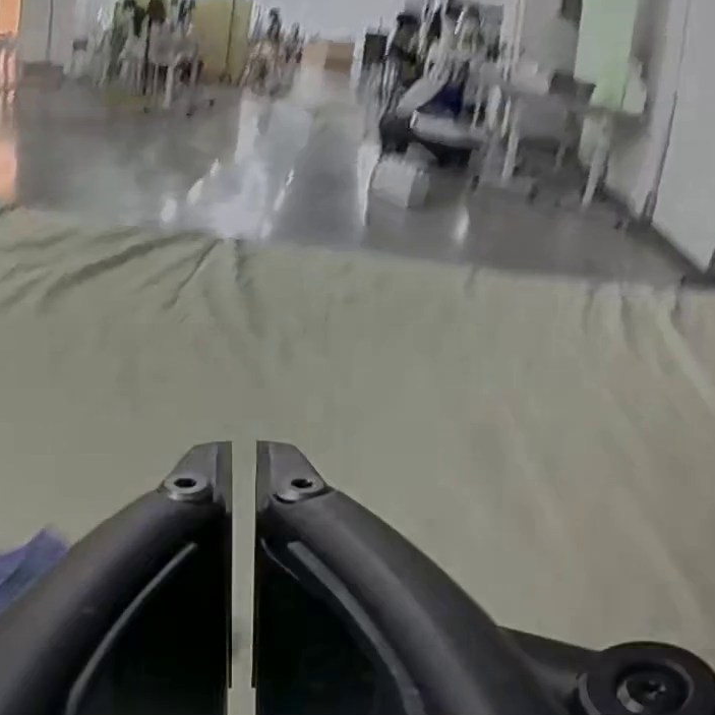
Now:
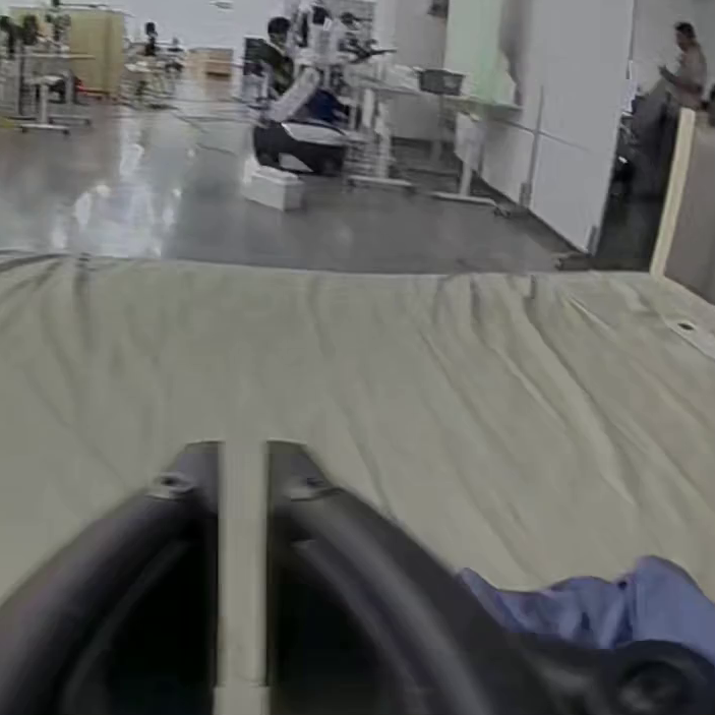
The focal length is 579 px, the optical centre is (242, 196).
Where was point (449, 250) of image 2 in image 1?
[571, 256]
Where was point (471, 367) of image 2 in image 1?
[627, 378]
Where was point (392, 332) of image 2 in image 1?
[550, 337]
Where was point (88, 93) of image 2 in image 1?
[211, 74]
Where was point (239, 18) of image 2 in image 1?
[363, 9]
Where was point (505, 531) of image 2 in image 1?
[668, 540]
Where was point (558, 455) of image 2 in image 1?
[710, 470]
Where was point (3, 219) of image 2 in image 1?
[119, 192]
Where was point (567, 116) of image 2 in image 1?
[696, 132]
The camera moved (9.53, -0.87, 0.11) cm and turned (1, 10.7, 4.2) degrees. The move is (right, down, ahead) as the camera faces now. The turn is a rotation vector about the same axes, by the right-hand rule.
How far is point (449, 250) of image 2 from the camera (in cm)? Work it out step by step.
Match in image 1: (571, 256)
Lens distortion: too large to triangulate
Estimated depth ≈ 276.6 cm
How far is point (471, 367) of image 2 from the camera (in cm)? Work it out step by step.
Match in image 1: (627, 378)
Lens distortion: too large to triangulate
Estimated depth ≈ 71.6 cm
